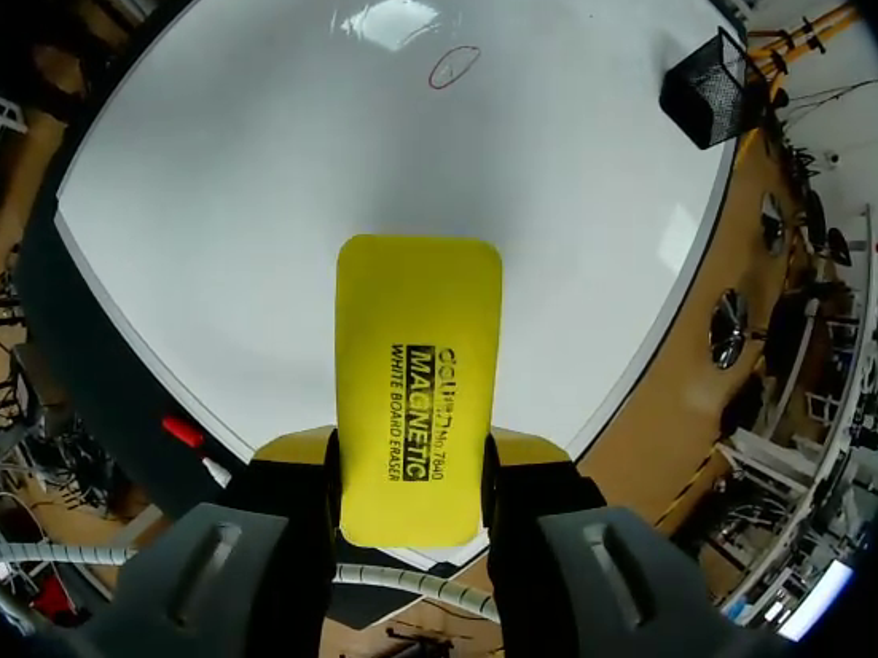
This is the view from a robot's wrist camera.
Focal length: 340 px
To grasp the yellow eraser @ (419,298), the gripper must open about 43 mm.
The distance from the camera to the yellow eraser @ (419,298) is 88 mm.
